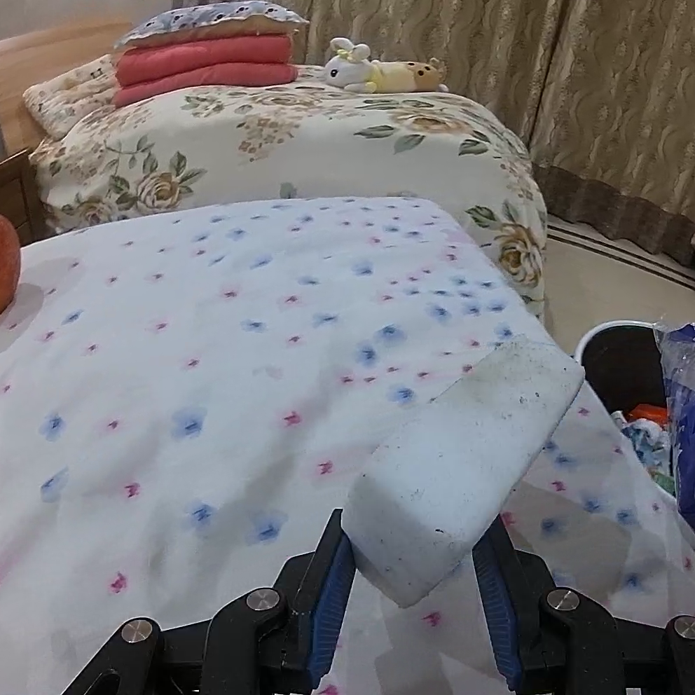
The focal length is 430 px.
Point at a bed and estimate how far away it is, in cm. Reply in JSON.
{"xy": [292, 139], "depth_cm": 76.5}
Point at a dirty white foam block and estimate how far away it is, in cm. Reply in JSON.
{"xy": [467, 462], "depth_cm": 9.0}
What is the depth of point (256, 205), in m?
0.338
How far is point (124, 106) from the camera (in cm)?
81.7
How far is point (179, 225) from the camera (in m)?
0.304
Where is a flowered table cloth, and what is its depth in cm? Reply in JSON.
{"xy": [152, 406], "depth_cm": 17.8}
